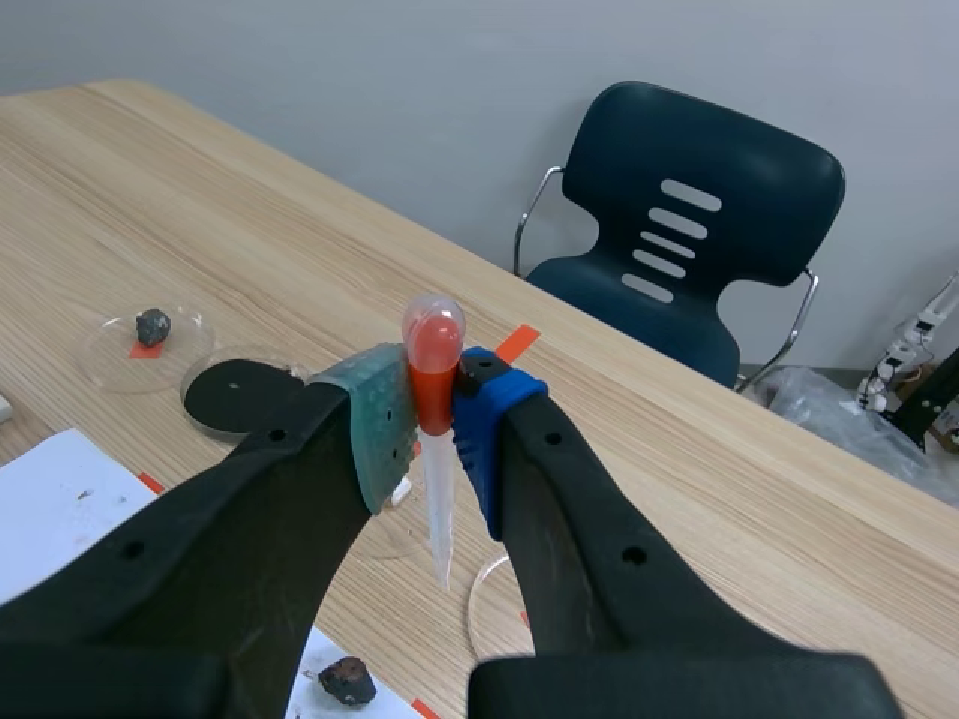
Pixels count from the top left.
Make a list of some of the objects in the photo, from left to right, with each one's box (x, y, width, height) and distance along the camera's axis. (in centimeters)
white paper sheet: [0, 430, 421, 289], 34.6 cm
clear petri dish: [78, 303, 136, 91], 43.0 cm
orange tape strip: [129, 340, 34, 20], 44.0 cm
dark rock: [136, 309, 35, 39], 43.8 cm
clear petri dish: [180, 345, 132, 98], 42.5 cm
dark rock: [318, 656, 58, 50], 28.8 cm
clear petri dish: [352, 458, 77, 102], 37.7 cm
clear petri dish: [468, 551, 67, 110], 34.4 cm
orange tape strip: [496, 325, 45, 39], 53.9 cm
dark green chair: [514, 82, 331, 309], 102.1 cm
clear plastic bag: [757, 367, 202, 139], 156.9 cm

